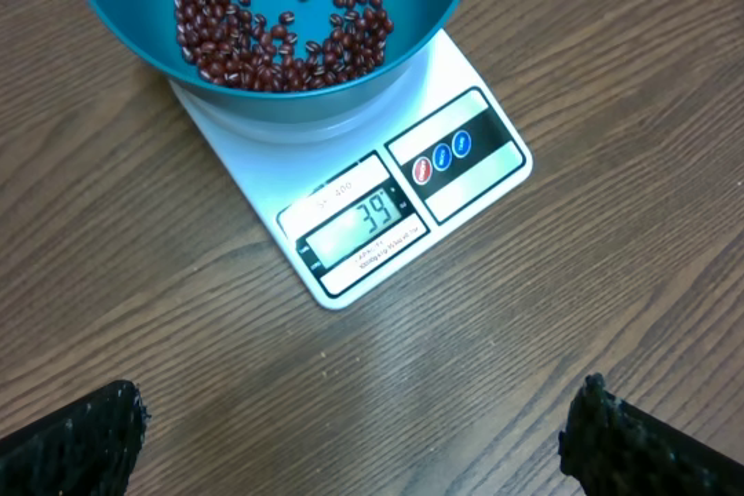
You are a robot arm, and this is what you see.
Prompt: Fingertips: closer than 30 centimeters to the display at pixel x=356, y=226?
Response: Yes.

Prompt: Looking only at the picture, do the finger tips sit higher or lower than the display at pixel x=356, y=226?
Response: Lower.

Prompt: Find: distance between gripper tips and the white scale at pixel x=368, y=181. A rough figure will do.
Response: Roughly 17 centimeters.

